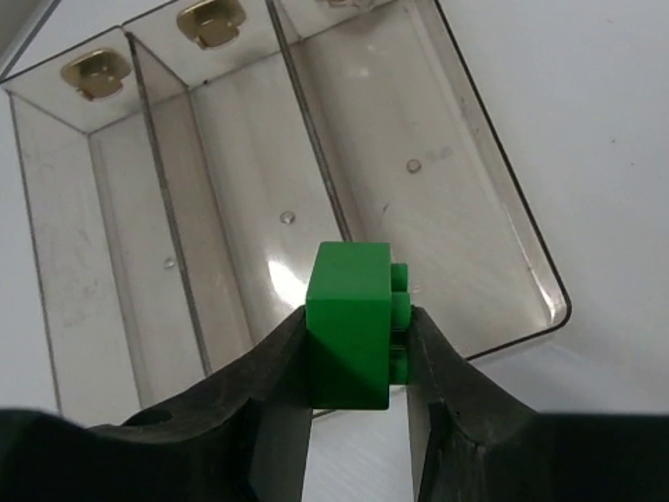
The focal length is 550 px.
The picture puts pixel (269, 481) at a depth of 3 in.
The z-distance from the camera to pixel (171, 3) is 12 in.
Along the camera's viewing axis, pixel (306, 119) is 10 in out.
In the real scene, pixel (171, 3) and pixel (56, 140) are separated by 4 in, point to point.
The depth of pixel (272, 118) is 13 in.
